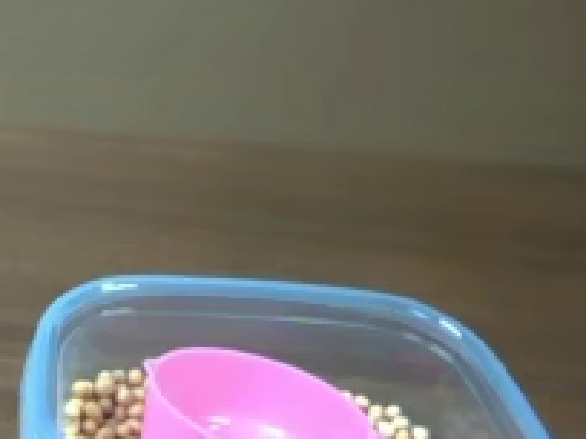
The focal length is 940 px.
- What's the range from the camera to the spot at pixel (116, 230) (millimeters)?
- Roughly 514 millimeters.
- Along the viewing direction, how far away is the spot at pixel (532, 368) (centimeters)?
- Roughly 48.4 centimeters.
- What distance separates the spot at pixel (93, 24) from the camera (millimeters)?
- Roughly 590 millimeters.
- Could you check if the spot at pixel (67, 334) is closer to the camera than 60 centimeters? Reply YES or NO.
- YES.
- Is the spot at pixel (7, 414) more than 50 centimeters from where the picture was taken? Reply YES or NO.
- NO.
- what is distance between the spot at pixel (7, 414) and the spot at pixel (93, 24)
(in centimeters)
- Roughly 30.3 centimeters.
